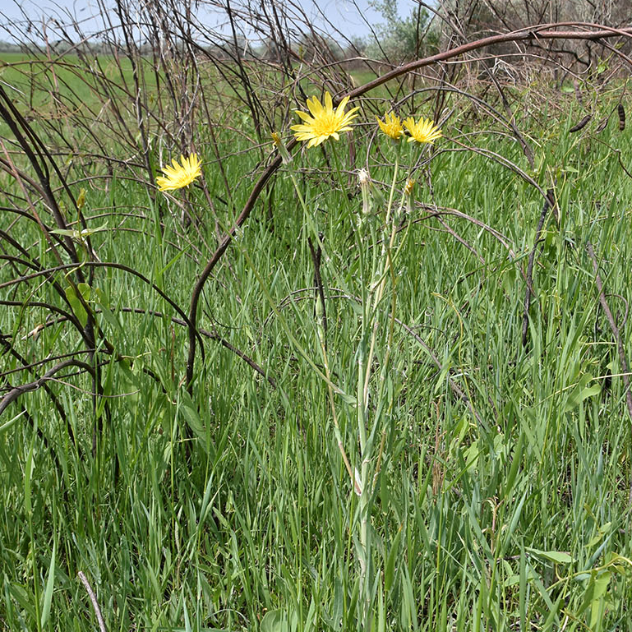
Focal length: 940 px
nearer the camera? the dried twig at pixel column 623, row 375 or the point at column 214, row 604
point at column 214, row 604
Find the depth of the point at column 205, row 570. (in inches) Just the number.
29.7
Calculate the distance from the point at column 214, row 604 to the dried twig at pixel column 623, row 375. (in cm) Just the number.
44.7
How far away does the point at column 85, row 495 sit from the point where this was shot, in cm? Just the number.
83.2
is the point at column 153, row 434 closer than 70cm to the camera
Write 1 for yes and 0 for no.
0
